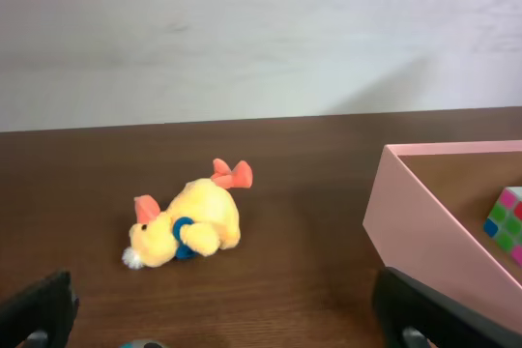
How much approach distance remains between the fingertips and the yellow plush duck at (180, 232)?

172 mm.

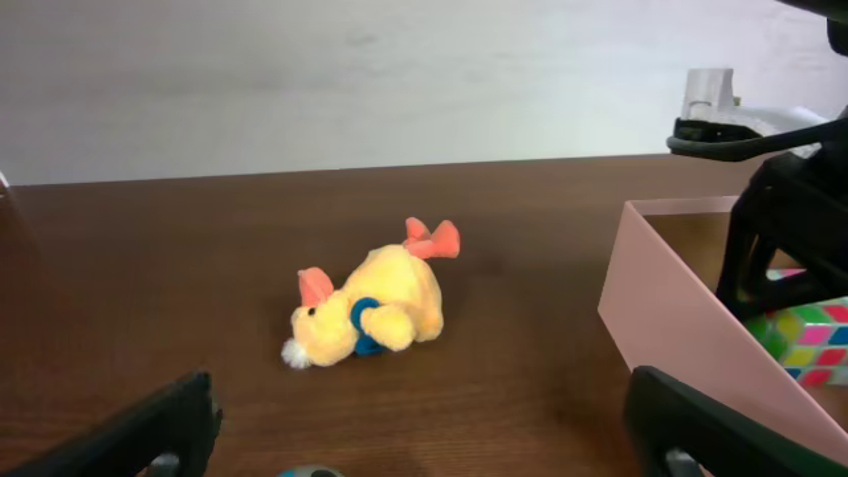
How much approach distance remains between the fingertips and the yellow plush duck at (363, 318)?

172 mm.

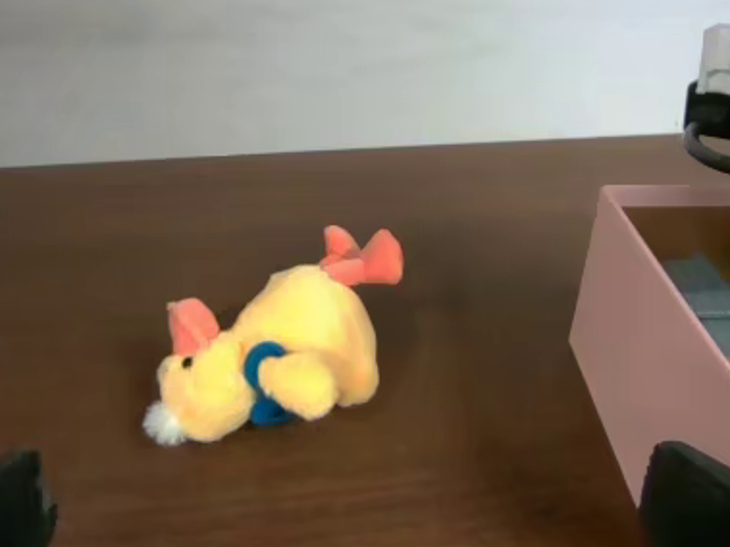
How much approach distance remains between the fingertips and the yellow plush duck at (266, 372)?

171 mm.

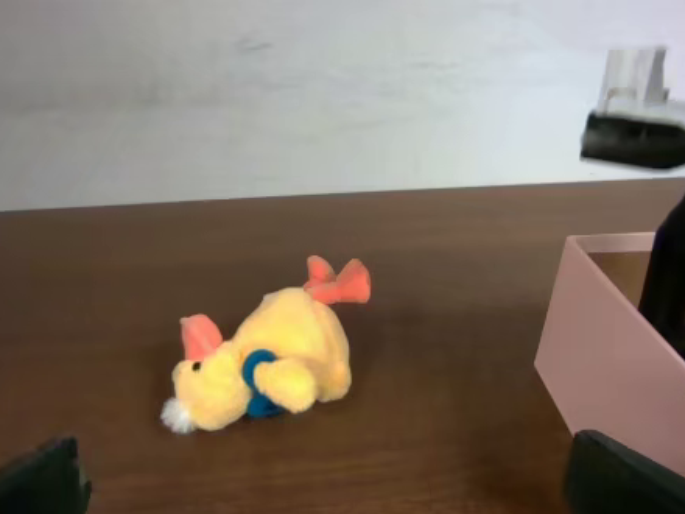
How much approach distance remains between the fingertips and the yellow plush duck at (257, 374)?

172 mm.

